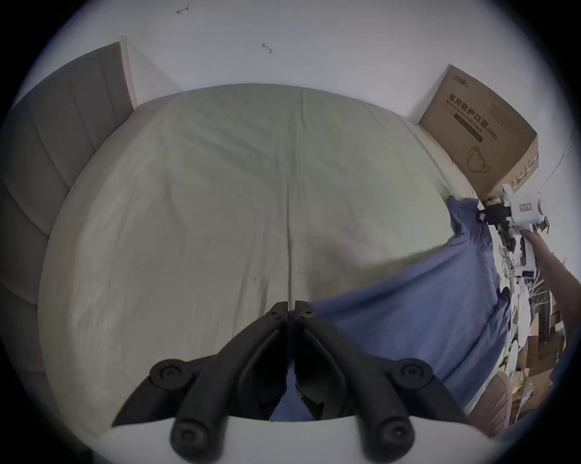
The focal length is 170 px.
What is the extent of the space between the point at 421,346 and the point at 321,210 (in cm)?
24.8

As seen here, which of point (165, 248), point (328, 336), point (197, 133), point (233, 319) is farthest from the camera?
point (197, 133)

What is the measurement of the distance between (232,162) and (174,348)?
0.264 meters

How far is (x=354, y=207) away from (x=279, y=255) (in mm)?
136

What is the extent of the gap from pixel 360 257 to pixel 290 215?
0.340 ft

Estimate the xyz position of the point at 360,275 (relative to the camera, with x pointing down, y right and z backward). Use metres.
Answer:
(0.052, 0.083, -0.192)

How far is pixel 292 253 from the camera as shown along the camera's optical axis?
0.194 meters

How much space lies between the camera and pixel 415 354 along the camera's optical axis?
0.504ft

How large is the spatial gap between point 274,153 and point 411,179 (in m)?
0.311

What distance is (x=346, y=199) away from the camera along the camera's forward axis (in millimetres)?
248

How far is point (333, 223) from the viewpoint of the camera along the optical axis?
223mm

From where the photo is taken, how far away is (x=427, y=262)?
0.212 m

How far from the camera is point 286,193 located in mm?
234

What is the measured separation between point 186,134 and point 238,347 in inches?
15.62

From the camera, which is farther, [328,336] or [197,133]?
[197,133]

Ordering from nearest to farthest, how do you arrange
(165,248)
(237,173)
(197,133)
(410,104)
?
(165,248), (237,173), (197,133), (410,104)

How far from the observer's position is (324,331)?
73 millimetres

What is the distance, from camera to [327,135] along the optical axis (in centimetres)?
33.9

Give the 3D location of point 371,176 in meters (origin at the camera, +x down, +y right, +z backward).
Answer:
(-0.107, 0.151, -0.291)

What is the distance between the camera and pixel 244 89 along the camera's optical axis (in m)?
0.464

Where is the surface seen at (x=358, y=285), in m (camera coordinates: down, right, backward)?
(0.062, 0.079, -0.186)

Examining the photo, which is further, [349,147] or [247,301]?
[349,147]

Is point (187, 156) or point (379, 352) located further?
point (187, 156)
